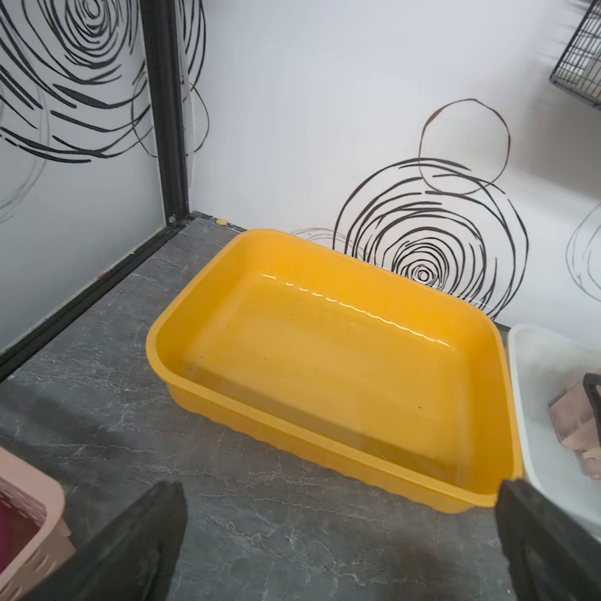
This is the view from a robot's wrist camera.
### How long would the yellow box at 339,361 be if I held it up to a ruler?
Approximately 13.8 in.

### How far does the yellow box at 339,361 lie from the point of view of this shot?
Approximately 16.3 in.

